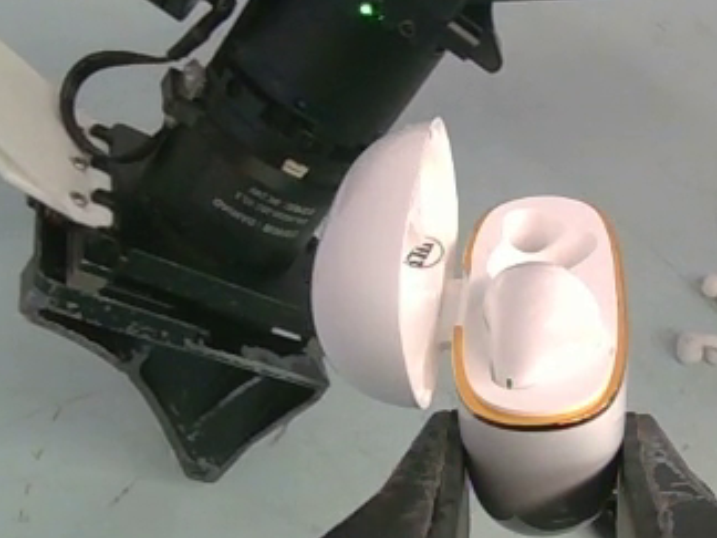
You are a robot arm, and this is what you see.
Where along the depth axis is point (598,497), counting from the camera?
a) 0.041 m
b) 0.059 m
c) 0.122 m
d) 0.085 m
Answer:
c)
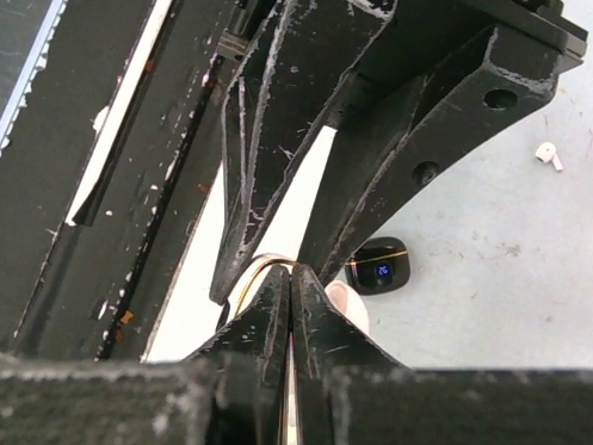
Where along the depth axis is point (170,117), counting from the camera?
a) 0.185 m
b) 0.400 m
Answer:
b)
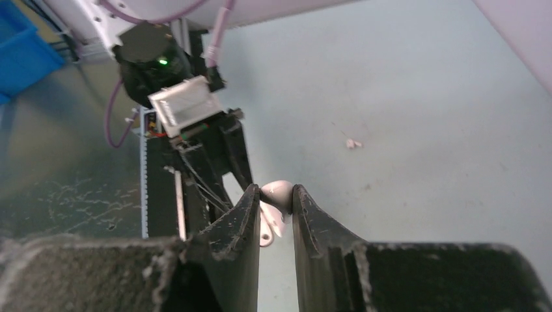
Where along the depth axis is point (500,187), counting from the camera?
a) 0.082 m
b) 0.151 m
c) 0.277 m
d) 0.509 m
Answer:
d)
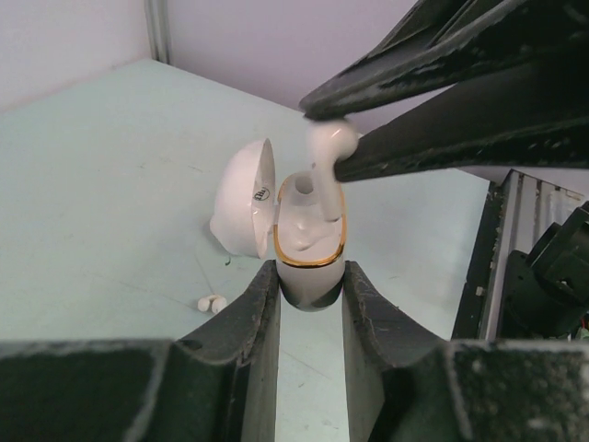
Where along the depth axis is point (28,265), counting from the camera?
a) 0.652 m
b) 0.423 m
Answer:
b)
